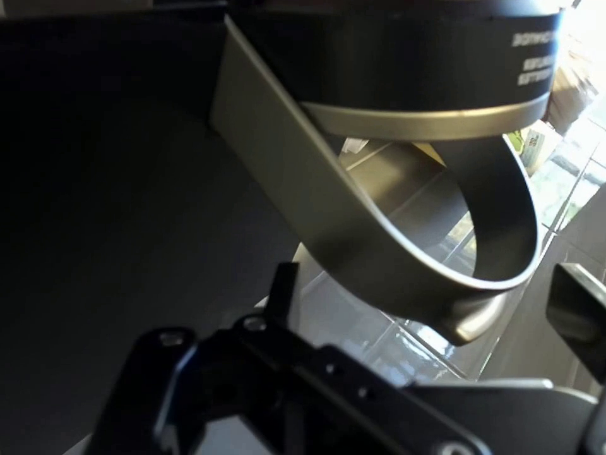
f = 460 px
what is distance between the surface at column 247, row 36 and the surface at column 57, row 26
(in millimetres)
Straight line: 54 millimetres.
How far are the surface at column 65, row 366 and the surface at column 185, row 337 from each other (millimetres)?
About 110 millimetres apart.
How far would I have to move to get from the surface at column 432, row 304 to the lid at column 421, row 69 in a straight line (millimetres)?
Roughly 76 millimetres in a straight line.
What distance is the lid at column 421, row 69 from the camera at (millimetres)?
Approximately 122 millimetres.
